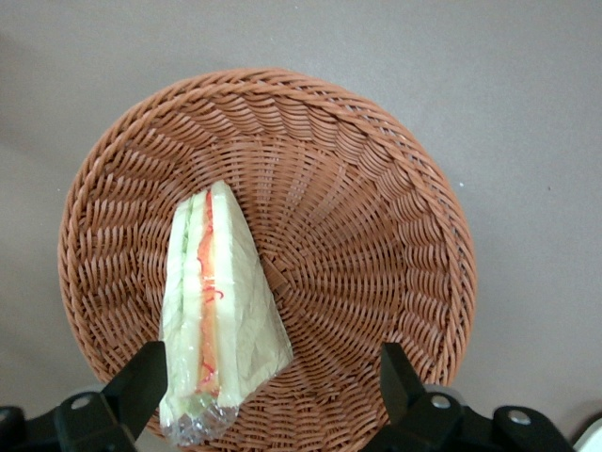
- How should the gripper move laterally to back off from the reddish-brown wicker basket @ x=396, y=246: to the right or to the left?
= left
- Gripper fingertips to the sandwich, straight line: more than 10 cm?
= No
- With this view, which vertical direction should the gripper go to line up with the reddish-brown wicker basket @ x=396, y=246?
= up
